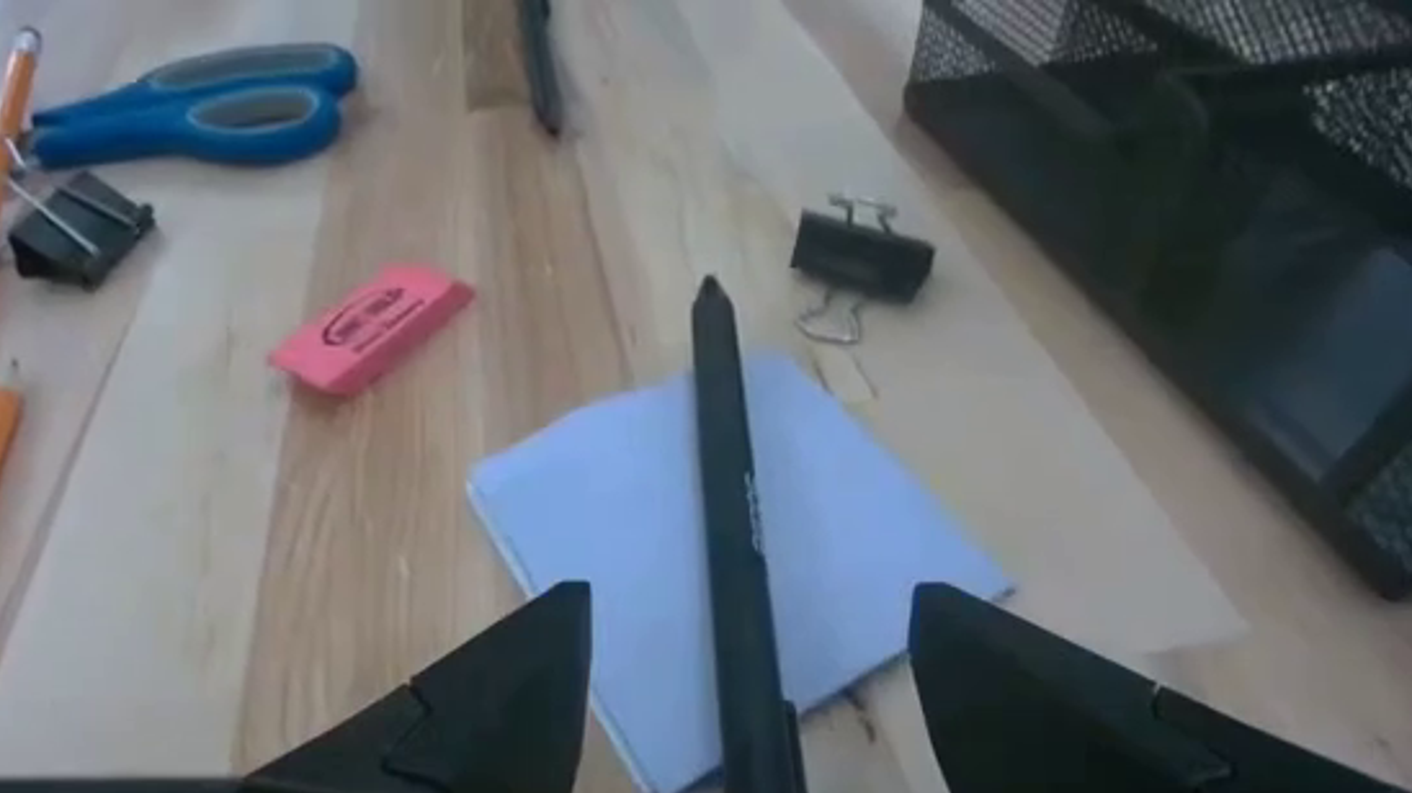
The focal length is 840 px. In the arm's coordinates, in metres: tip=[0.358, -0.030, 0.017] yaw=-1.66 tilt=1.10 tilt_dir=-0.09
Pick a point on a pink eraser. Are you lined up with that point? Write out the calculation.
Pink eraser: at (349, 346)
Where the gripper would land if lowered vertically: (743, 691)
Error right in the image ≈ -0.085 m
Error up in the image ≈ 0.090 m
Image right, in the arm's axes = (cos(yaw), sin(yaw)) = (cos(-1.66), sin(-1.66)) = (-0.089, -0.996)
Image up, in the arm's axes = (-sin(yaw), cos(yaw)) = (0.996, -0.089)
Move = error right × image right + error up × image up = -0.085 × (-0.089, -0.996) + 0.090 × (0.996, -0.089) = (0.097, 0.077) m
Goal = tip + move = (0.358, -0.030) + (0.097, 0.077) = (0.455, 0.047) m
Distance to move = √(0.097² + 0.077²) = 0.124 m
Lined up (within 0.02 m)? 0.124 ≥ 0.02, so no
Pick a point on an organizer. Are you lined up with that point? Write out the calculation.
Organizer: at (1183, 196)
Where the gripper would land if lowered vertically: (743, 691)
Error right in the image ≈ 0.098 m
Error up in the image ≈ 0.102 m
Image right, in the arm's axes = (cos(yaw), sin(yaw)) = (cos(-1.66), sin(-1.66)) = (-0.089, -0.996)
Image up, in the arm's axes = (-sin(yaw), cos(yaw)) = (0.996, -0.089)
Move = error right × image right + error up × image up = 0.098 × (-0.089, -0.996) + 0.102 × (0.996, -0.089) = (0.093, -0.107) m
Goal = tip + move = (0.358, -0.030) + (0.093, -0.107) = (0.451, -0.137) m
Distance to move = √(0.093² + (-0.107)²) = 0.142 m
Lined up (within 0.02 m)? 0.142 ≥ 0.02, so no
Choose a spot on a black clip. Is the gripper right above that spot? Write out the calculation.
Black clip: at (81, 230)
Where the gripper would land if lowered vertically: (743, 691)
Error right in the image ≈ -0.169 m
Error up in the image ≈ 0.136 m
Image right, in the arm's axes = (cos(yaw), sin(yaw)) = (cos(-1.66), sin(-1.66)) = (-0.089, -0.996)
Image up, in the arm's axes = (-sin(yaw), cos(yaw)) = (0.996, -0.089)
Move = error right × image right + error up × image up = -0.169 × (-0.089, -0.996) + 0.136 × (0.996, -0.089) = (0.150, 0.156) m
Goal = tip + move = (0.358, -0.030) + (0.150, 0.156) = (0.508, 0.126) m
Distance to move = √(0.150² + 0.156²) = 0.216 m
Lined up (within 0.02 m)? 0.216 ≥ 0.02, so no
